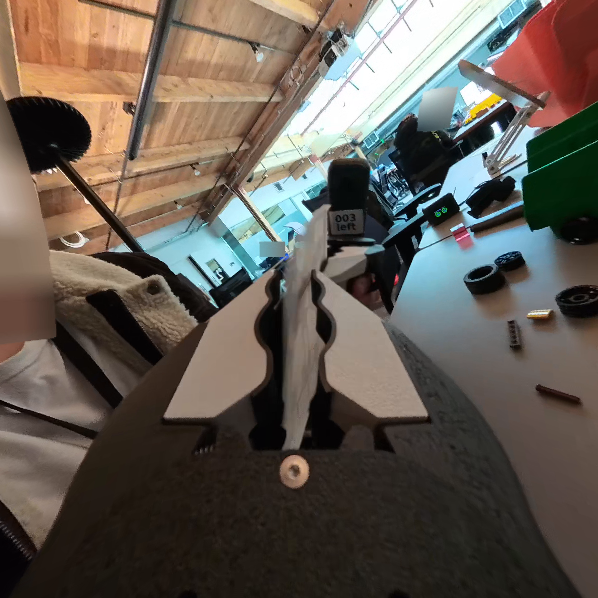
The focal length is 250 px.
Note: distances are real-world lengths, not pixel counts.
[INFO] straight-line distance the spot at pixel (283, 313) to the spot at pixel (86, 203): 536.6 centimetres
[INFO] straight-line distance the spot at pixel (438, 424) to the spot at pixel (140, 339): 31.3 centimetres
[INFO] straight-line distance the spot at pixel (95, 312) to the spot at pixel (258, 338): 27.8 centimetres
